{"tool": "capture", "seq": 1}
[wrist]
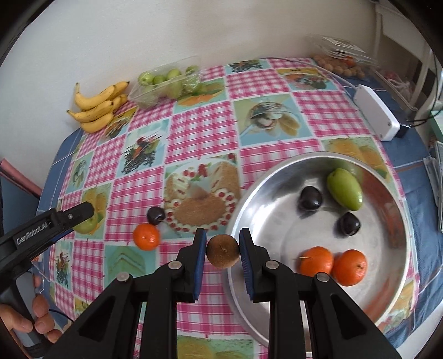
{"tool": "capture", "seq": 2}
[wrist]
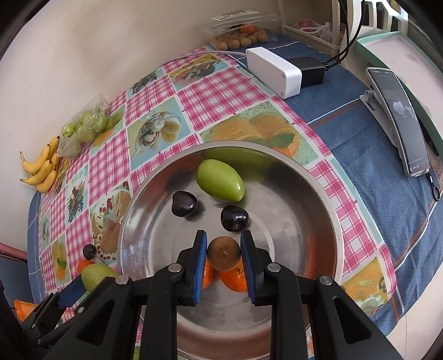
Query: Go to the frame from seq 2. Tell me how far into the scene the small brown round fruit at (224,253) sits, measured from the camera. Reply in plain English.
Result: Roughly 4.4 in from the viewpoint.
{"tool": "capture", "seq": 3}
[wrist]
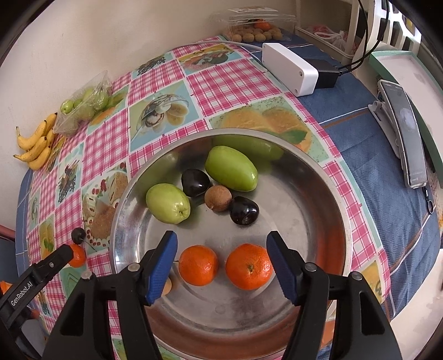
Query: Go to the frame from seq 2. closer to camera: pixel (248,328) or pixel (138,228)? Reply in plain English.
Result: Pixel (248,328) is the nearer one.
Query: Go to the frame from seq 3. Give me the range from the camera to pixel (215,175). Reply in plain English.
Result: Maybe 6.2 in.
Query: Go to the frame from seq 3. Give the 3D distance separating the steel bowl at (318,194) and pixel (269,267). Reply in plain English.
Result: My estimate is 3.1 in.
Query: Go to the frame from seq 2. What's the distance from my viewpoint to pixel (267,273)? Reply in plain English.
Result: 2.7 in.
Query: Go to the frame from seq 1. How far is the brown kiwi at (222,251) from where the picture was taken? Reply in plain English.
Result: Close to 4.4 in.
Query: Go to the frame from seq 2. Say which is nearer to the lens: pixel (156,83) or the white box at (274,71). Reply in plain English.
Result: The white box at (274,71), it seems.
